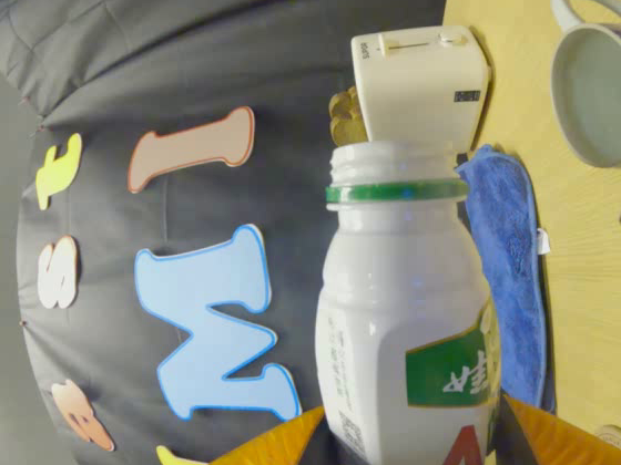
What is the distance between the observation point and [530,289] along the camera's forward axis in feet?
1.016

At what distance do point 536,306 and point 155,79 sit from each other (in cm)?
89.1

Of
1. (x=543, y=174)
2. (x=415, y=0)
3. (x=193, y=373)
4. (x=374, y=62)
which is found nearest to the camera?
(x=543, y=174)

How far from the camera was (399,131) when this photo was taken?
45.1cm

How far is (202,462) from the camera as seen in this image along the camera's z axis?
58.6 centimetres

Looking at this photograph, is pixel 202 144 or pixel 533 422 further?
pixel 202 144

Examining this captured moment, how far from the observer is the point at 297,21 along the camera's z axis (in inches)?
20.54

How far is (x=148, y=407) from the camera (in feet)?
2.100

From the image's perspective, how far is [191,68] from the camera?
670 millimetres

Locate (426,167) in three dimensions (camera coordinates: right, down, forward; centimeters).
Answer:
(2.8, -1.9, 8.4)

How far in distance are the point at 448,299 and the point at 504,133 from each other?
384mm

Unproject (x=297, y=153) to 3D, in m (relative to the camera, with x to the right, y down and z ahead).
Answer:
(-0.028, -0.159, 0.621)

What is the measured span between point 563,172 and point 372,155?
0.264m

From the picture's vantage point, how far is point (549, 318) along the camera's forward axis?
31.0 centimetres

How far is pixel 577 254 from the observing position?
24.6cm

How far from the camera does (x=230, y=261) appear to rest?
0.617 m

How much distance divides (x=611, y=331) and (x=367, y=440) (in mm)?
246

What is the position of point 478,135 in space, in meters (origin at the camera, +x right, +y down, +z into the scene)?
(0.239, -0.169, 0.465)

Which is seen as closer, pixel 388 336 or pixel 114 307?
pixel 388 336

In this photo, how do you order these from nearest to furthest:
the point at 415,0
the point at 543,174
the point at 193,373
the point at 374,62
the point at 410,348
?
the point at 410,348 → the point at 543,174 → the point at 374,62 → the point at 415,0 → the point at 193,373

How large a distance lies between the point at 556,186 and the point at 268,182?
1.541 feet

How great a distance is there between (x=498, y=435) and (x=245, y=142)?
652 millimetres

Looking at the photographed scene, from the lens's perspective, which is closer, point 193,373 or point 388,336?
point 388,336
